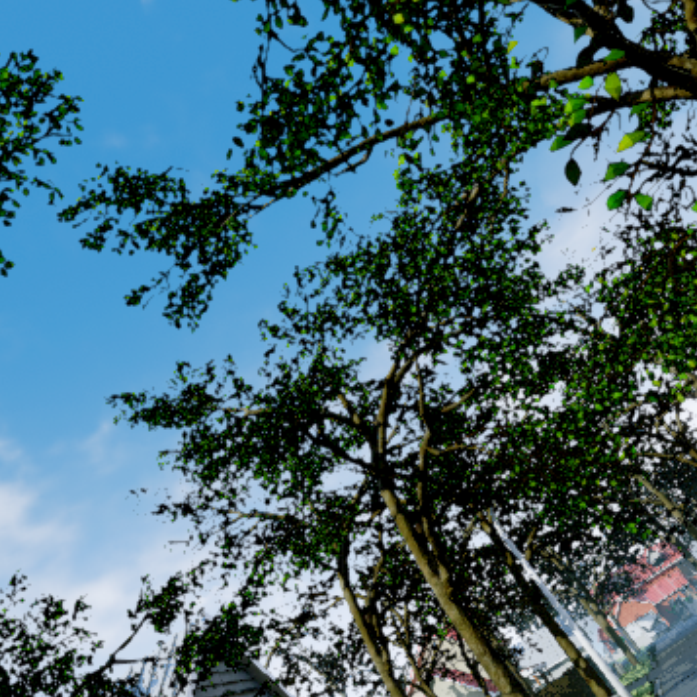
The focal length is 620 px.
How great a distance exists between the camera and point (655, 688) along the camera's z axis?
3070 centimetres

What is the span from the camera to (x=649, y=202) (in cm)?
345

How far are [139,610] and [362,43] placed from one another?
1030 centimetres

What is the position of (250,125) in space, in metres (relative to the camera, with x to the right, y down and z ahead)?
(-1.09, -2.36, 6.53)

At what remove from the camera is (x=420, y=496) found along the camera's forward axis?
1542cm

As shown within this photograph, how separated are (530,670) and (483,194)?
4603 cm

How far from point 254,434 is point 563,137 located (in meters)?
14.1

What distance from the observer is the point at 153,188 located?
480 inches

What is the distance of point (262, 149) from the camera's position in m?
6.79

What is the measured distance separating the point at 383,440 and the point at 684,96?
10245mm

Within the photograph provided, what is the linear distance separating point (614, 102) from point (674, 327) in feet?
15.9

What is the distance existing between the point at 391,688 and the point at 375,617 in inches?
91.3

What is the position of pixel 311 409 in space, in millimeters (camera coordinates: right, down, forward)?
(-1121, 1580, 16431)

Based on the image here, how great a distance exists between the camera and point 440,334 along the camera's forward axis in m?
12.5

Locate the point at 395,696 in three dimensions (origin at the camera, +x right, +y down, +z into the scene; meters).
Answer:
(1.37, 11.81, 21.69)

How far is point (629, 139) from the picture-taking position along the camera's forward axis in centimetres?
331

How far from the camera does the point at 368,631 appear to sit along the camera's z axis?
22628 millimetres

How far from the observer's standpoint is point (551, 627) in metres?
27.0
